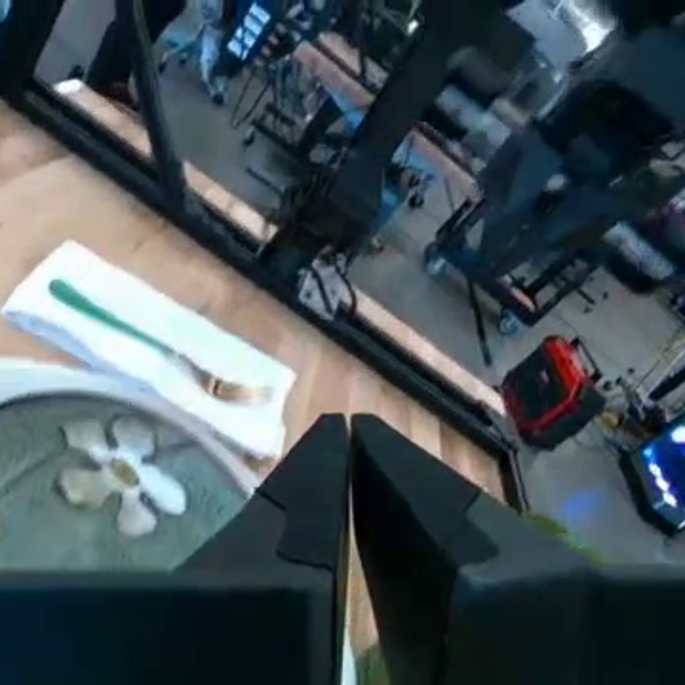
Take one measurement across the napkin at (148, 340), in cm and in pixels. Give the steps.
Actual size ≈ 24.0 cm
Opposite edges: (28, 275), (282, 414)
Size in the image = √((282 - 28)² + (414 - 275)²) = 290 px
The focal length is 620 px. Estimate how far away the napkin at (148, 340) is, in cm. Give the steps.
Depth = focal length · actual size / size in the image = 620 · 24.0 / 290 = 51.3 cm
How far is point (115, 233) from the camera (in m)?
0.61
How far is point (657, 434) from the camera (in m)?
3.56
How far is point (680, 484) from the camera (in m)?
3.31
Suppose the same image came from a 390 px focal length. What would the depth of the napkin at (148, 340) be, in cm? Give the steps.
Depth = focal length · actual size / size in the image = 390 · 24.0 / 290 = 32.3 cm
